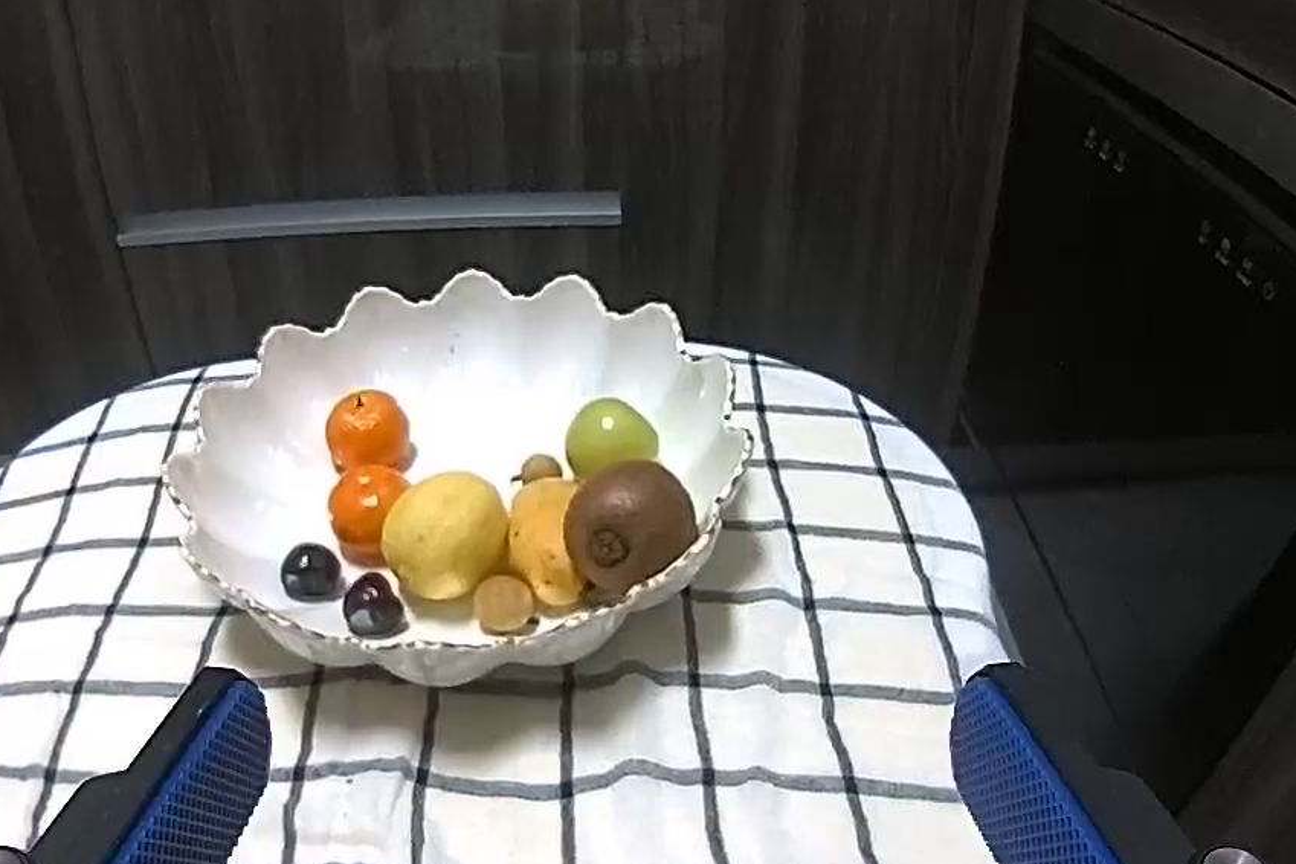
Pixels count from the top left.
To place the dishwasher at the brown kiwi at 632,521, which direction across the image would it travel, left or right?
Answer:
Left.
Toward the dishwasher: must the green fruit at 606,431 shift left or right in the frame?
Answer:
Right.
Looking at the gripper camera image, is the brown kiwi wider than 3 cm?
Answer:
Yes.
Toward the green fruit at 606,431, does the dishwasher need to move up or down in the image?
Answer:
Down.
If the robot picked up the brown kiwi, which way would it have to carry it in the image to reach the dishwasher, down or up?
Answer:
Up.
